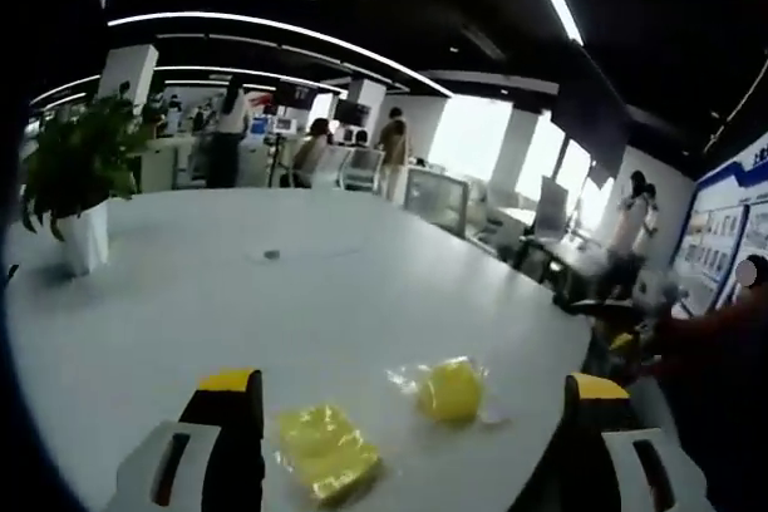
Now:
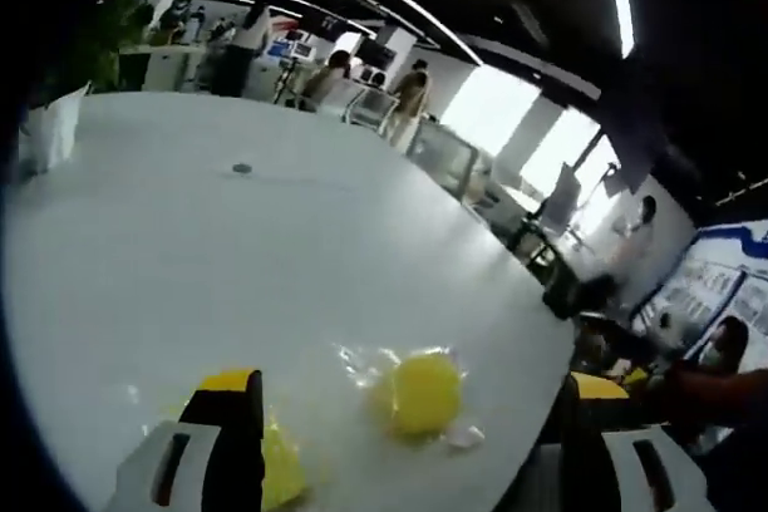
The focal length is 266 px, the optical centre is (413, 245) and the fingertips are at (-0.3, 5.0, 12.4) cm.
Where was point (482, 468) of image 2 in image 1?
[516, 438]
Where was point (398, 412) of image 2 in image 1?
[437, 406]
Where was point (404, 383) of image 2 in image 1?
[437, 385]
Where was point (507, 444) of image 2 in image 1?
[536, 419]
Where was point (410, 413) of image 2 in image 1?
[446, 402]
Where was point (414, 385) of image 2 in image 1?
[444, 382]
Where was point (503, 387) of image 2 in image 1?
[524, 377]
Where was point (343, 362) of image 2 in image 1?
[391, 382]
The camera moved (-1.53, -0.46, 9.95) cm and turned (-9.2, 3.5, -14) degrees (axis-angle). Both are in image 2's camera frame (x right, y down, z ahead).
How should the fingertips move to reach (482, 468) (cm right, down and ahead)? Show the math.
Same point in image 1: (516, 438)
Lens distortion: too large to triangulate
Depth: about 19.8 cm
Right of the camera: about 7.3 cm
Down from the camera: about 23.5 cm
Offset = (right, down, depth) - fingertips = (7.3, 23.5, 19.8) - (-0.3, 5.0, 12.4) = (7.6, 18.5, 7.4) cm
Between the fingers? no
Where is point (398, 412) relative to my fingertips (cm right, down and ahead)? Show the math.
Same point in image 1: (437, 406)
Lens distortion: noticeable, but triangulation still works here
Without the rotation = (437, 406) rotated by (9.2, -3.5, 14) degrees = (388, 352)
Parallax in y = 352 - 412 = -60 px
Pixels from centre = 352 - 245 = 107 px
Depth = (focal length * move down - pixels from centre * move ahead) / parallax = (266 * (-0.46) - 107 * 9.95) / (-60) = (-122.36 - 1064.65) / (-60) = -1187.01 / (-60) = 19.8 cm
Right of the camera: about -1.3 cm
Down from the camera: about 14.5 cm
Offset = (right, down, depth) - fingertips = (-1.3, 14.5, 19.8) - (-0.3, 5.0, 12.4) = (-1.0, 9.5, 7.4) cm
Between the fingers? no
